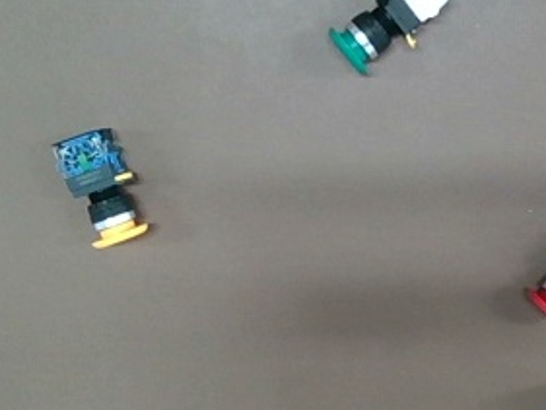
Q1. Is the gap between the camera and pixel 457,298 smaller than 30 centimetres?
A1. no

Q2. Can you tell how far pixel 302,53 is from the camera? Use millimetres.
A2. 521 millimetres, roughly.

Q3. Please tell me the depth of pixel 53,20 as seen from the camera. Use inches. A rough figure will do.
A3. Roughly 21 inches.

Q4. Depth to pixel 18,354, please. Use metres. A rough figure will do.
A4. I'd estimate 0.60 metres.

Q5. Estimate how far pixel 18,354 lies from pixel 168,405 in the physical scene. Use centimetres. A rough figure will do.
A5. Around 12 centimetres, point to point.

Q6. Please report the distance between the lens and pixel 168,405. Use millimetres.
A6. About 590 millimetres.

